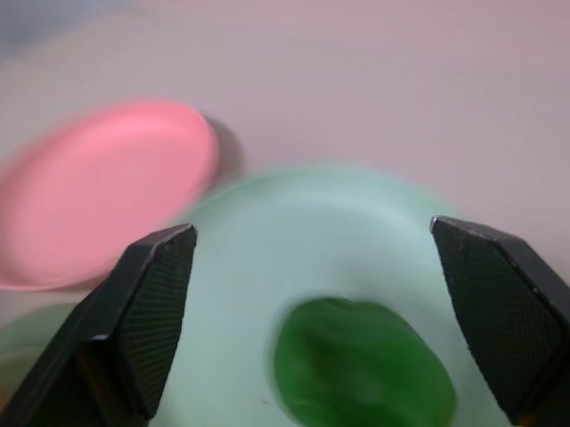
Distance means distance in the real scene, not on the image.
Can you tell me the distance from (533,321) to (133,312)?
0.07 meters

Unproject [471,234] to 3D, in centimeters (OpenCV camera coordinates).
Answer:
(4.5, 0.5, 8.2)

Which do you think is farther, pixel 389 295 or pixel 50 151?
pixel 50 151

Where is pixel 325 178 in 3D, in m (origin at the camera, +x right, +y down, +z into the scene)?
(0.030, -0.023, 0.233)

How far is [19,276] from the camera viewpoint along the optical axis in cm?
23.1

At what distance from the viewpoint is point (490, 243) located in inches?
2.94

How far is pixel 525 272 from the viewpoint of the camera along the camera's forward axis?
66 mm

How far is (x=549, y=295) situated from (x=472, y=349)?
0.03 metres

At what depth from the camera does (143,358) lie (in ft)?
0.22

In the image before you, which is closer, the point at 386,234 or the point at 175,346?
the point at 175,346

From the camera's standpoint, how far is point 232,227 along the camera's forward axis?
8.96 inches

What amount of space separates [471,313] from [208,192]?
0.590ft

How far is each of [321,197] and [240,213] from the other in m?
0.05

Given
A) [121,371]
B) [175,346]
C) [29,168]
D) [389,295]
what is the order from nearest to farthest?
[121,371], [175,346], [389,295], [29,168]

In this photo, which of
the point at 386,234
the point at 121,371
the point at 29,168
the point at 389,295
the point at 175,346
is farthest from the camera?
the point at 29,168

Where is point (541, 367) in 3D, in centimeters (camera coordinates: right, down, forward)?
(4.6, 2.8, 6.2)

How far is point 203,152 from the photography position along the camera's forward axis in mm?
283

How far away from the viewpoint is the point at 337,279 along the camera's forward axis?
0.19m

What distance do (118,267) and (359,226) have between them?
0.548 ft

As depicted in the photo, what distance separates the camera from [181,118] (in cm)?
31.0

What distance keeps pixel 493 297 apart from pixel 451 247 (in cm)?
2.0

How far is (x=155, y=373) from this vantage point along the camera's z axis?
0.07 m
